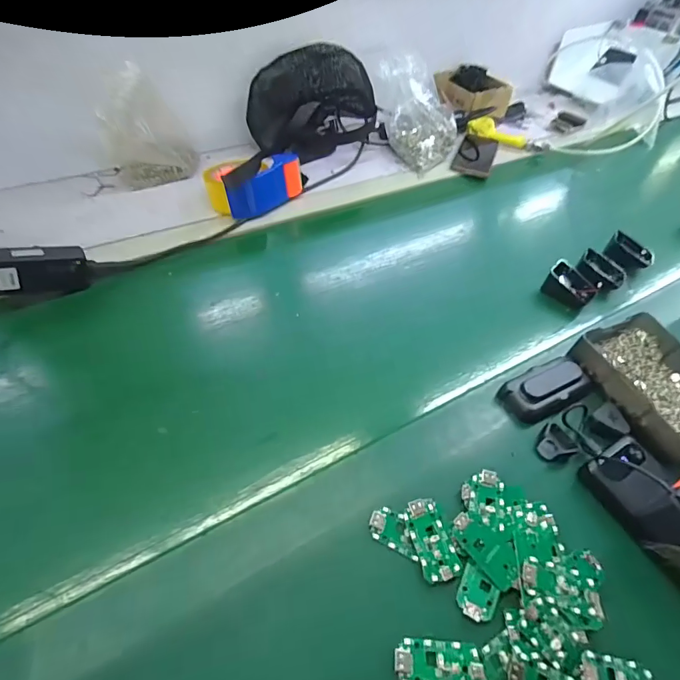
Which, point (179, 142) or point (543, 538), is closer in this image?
point (543, 538)

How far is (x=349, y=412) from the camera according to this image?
1091mm

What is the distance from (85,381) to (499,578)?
651 millimetres

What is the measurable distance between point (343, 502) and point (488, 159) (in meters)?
0.875

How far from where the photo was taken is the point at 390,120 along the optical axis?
846mm

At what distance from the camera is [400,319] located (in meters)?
1.131

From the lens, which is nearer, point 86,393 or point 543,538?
point 543,538

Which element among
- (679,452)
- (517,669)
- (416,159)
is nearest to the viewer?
(517,669)

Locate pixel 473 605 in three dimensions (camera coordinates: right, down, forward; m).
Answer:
(0.108, 0.215, 0.328)

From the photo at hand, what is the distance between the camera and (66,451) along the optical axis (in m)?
0.597

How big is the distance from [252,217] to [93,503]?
514 mm

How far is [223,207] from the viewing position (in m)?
0.664

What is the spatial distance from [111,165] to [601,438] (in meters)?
0.906

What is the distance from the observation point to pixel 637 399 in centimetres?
43.0

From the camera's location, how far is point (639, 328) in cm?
51.3

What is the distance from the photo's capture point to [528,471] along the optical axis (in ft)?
1.353

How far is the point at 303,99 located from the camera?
2.883 feet

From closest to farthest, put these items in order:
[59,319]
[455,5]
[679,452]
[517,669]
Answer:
1. [517,669]
2. [679,452]
3. [59,319]
4. [455,5]

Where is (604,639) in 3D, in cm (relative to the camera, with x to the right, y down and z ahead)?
(21.4, 24.3, 32.7)

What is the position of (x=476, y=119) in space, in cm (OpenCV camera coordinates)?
(31.6, -51.1, 93.5)

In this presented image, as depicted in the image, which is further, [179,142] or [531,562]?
[179,142]

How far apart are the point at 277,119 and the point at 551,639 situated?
0.913m

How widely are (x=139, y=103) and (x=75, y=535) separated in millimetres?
660
